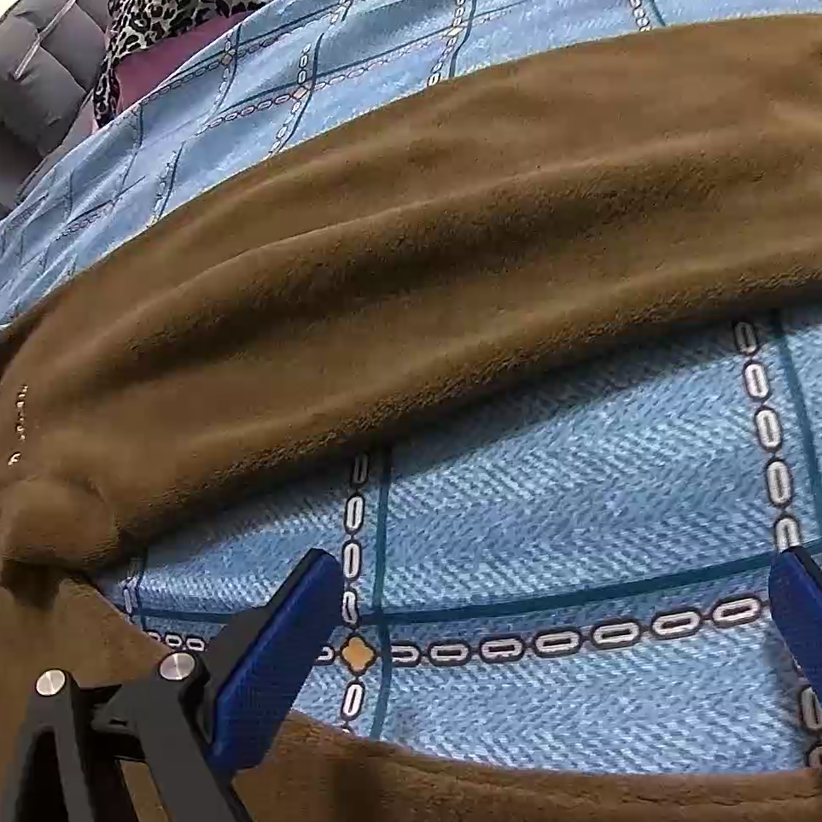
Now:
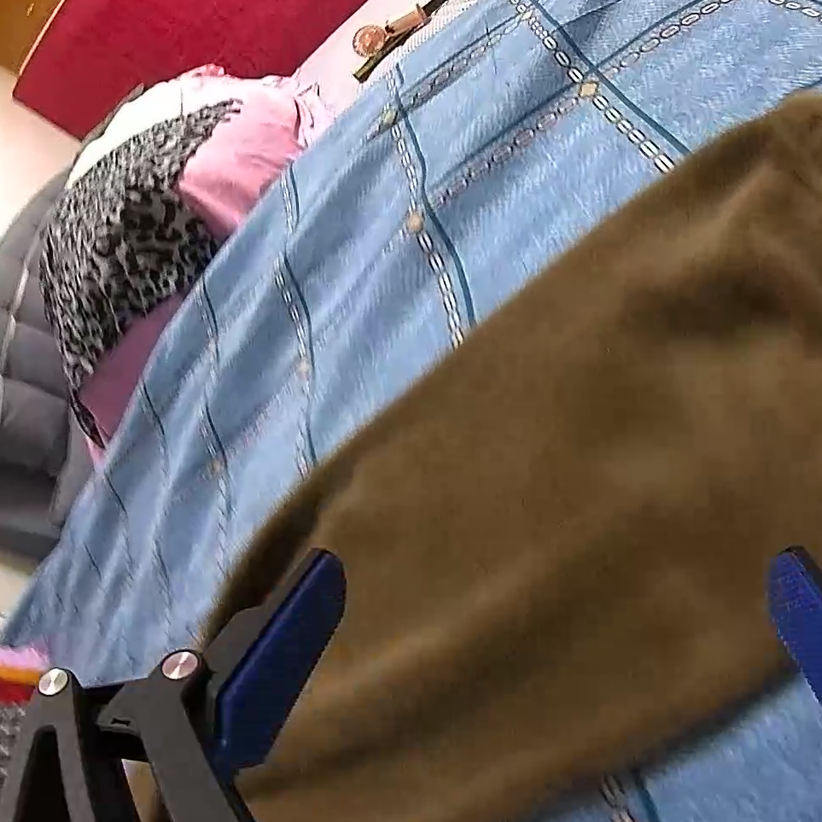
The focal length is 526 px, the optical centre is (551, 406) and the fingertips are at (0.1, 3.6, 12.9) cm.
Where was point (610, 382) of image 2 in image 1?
[796, 77]
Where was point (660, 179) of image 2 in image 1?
out of view
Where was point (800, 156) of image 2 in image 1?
out of view
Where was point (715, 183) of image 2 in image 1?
out of view
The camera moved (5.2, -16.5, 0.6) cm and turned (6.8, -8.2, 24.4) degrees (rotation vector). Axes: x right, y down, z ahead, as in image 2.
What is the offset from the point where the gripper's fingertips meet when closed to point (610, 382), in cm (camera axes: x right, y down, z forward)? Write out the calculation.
Match in image 1: (796, 77)
Lens distortion: too large to triangulate
Depth by eye: about 19.5 cm
Right of the camera = (x - centre x) * depth / focal length = (610 - 551) * 19.5 / 526 = 2.2 cm
Down from the camera = (y - centre y) * depth / focal length = (382 - 406) * 19.5 / 526 = -0.9 cm
From the fingertips = (right, down, depth) - fingertips = (2.2, -0.9, 19.5) - (0.1, 3.6, 12.9) = (2.1, -4.5, 6.6) cm
Between the fingers? no
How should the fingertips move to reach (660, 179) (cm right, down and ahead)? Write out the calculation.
Match in image 1: out of view, so can't triangulate
Depth by eye: about 20.4 cm
Right of the camera: about 4.6 cm
Down from the camera: about -9.6 cm
From the fingertips = (right, down, depth) - fingertips = (4.6, -9.6, 20.4) - (0.1, 3.6, 12.9) = (4.5, -13.2, 7.5) cm
Between the fingers? no
